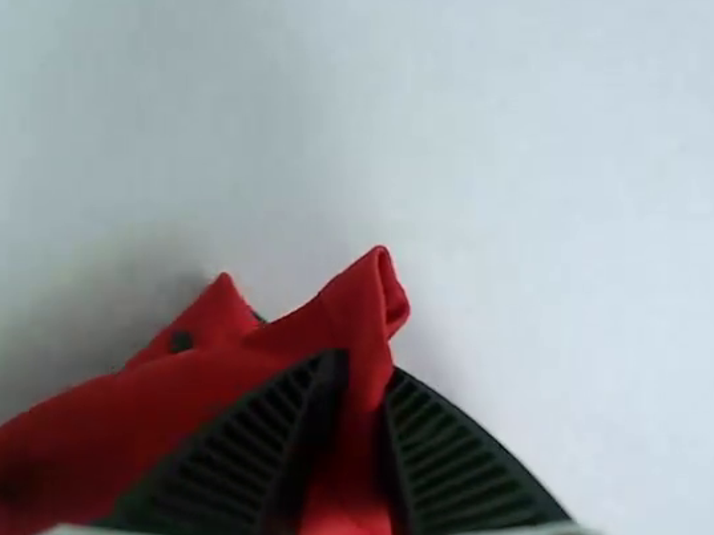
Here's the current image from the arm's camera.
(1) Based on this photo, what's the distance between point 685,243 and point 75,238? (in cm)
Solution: approx. 20.8 cm
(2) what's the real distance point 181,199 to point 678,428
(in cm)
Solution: approx. 19.3 cm
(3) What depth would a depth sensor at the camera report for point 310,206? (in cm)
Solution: approx. 20.0 cm
